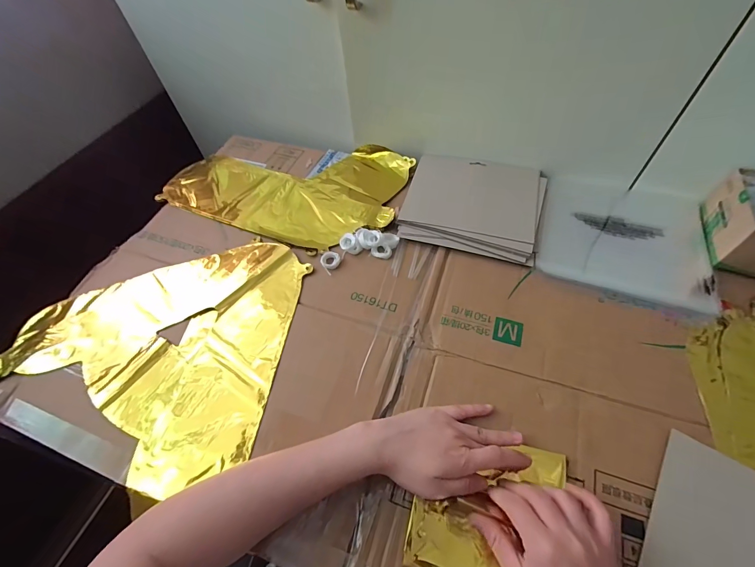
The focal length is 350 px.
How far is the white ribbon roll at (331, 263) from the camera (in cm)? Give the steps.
Edge pixels: (337, 252), (323, 268)
True span ≈ 2.9 cm
Span in pixels = √((337 − 323)² + (268 − 252)²) = 21 px
Depth = focal length × true span ÷ span in pixels = 350 × 2.9 ÷ 21 = 48.3 cm
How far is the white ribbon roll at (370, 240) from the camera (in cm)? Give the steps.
Edge pixels: (355, 233), (382, 233)
True span ≈ 3.9 cm
Span in pixels = 382 − 355 = 27 px
Depth = focal length × true span ÷ span in pixels = 350 × 3.9 ÷ 27 = 50.6 cm
